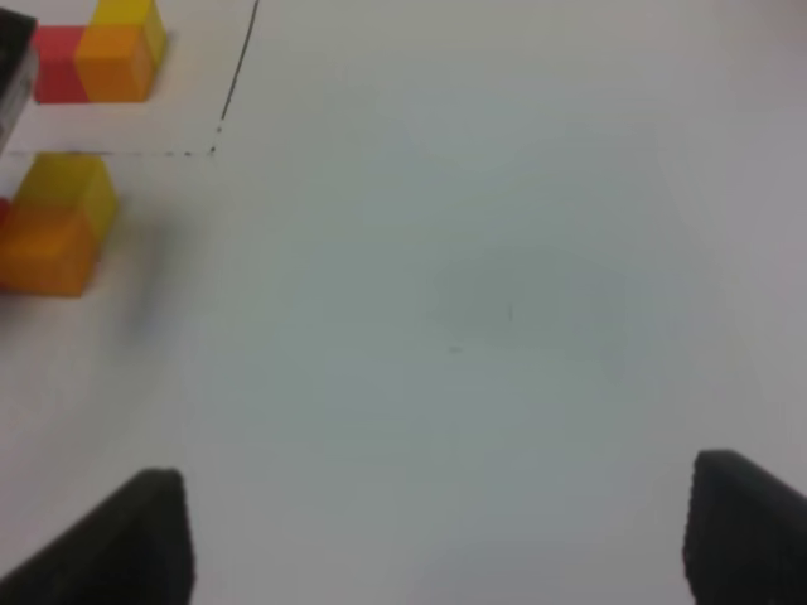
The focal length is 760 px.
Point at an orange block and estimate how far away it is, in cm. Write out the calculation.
Pixel: (116, 68)
Edge pixels: (76, 63), (153, 63)
Size in the image = 153 - 76 = 77 px
True size ~ 5.4 cm
Depth = focal length * true size / size in the image = 760 * 5.4 / 77 = 53.3 cm
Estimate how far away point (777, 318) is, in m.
0.433
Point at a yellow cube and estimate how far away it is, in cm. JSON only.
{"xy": [68, 182], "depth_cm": 46.1}
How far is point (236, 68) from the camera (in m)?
0.605
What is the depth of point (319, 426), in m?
0.400
